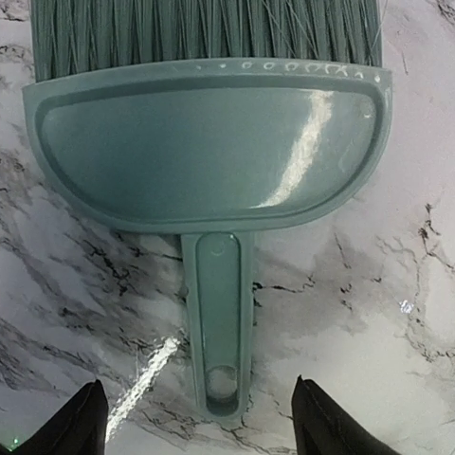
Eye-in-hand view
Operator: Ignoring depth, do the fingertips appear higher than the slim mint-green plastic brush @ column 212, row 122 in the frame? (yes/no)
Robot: no
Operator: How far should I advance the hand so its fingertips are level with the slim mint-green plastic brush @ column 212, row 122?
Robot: 1.4 inches
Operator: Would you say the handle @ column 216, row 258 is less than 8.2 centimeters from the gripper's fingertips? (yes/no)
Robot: yes
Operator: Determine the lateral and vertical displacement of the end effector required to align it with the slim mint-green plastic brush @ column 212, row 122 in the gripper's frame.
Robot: right by 0.2 inches, up by 3.1 inches
